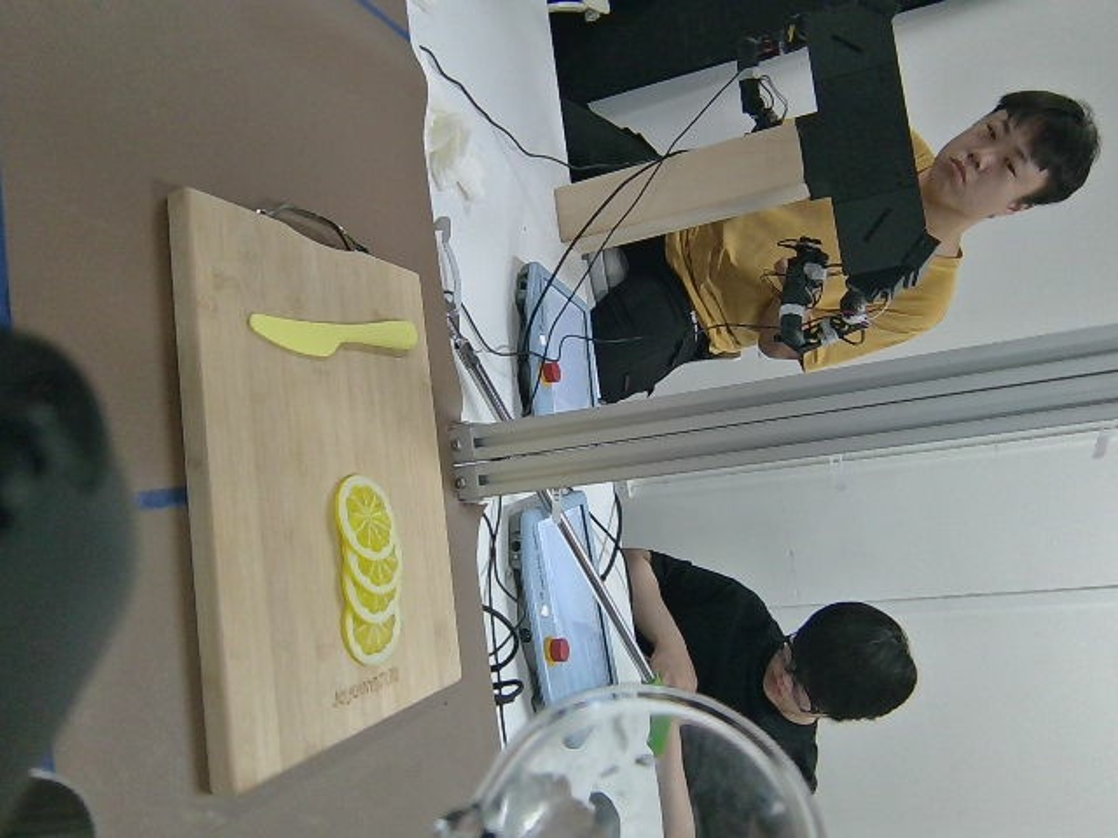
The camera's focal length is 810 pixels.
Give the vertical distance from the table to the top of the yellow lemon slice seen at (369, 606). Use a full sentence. Measured up from the table, the highest point of the yellow lemon slice seen at (369, 606) is at 2.5cm.
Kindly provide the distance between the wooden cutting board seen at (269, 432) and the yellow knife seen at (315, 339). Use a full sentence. Measured point to point, the wooden cutting board seen at (269, 432) and the yellow knife seen at (315, 339) are 7.5cm apart.
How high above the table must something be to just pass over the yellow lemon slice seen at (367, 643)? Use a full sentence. The top of the yellow lemon slice seen at (367, 643) is 2.0cm above the table.
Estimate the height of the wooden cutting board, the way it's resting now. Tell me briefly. As it sits, the wooden cutting board is 1.9cm tall.
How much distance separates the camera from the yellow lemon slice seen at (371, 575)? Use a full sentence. The yellow lemon slice seen at (371, 575) has a depth from the camera of 53.2cm.
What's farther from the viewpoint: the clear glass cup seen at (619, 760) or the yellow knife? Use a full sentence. In this photo, of the clear glass cup seen at (619, 760) and the yellow knife, the more distant one is the yellow knife.
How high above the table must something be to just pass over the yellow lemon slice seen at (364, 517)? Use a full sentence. Measured up from the table, the highest point of the yellow lemon slice seen at (364, 517) is at 2.7cm.
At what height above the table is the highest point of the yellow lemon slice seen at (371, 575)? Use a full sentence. Measured up from the table, the highest point of the yellow lemon slice seen at (371, 575) is at 2.8cm.
